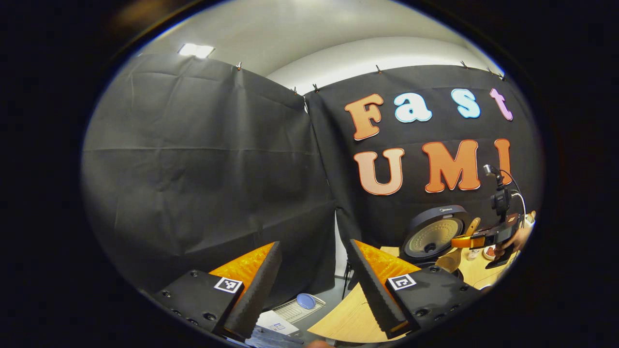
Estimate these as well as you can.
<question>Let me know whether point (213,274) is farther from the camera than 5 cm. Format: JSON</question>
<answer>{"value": true}</answer>
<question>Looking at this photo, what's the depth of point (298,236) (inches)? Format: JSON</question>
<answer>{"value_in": 29.8}</answer>
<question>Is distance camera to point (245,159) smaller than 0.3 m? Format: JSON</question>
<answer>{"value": false}</answer>
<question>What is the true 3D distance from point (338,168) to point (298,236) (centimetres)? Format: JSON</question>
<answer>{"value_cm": 61.6}</answer>
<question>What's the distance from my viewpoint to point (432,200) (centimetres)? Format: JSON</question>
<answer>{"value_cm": 67.2}</answer>
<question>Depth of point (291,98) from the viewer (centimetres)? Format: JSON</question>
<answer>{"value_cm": 103.7}</answer>
